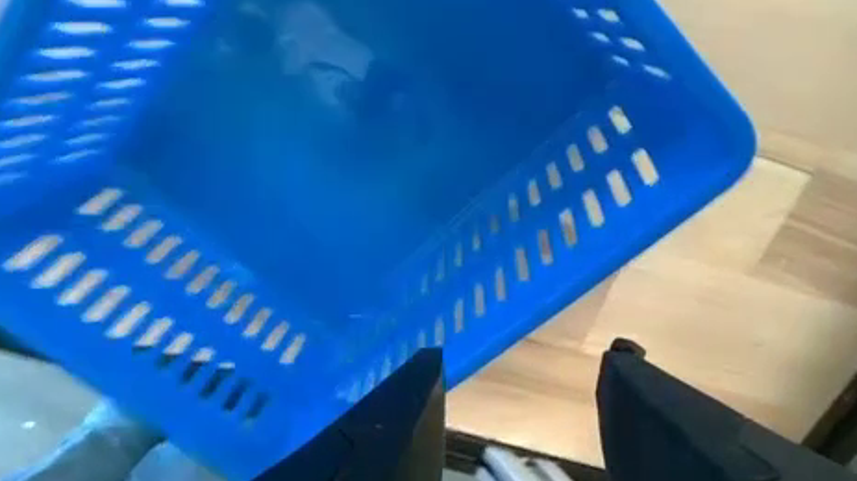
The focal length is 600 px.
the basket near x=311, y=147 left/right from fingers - left by 55 millimetres
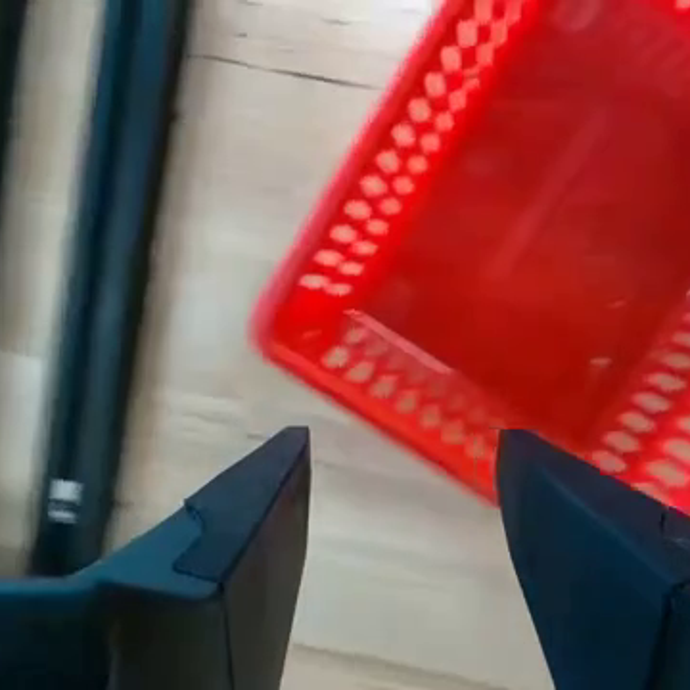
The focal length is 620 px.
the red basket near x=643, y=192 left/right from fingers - right by 75 millimetres
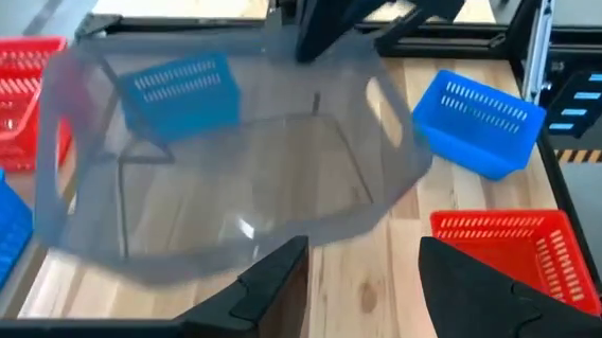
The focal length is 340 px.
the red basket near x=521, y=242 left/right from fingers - right by 215 millimetres
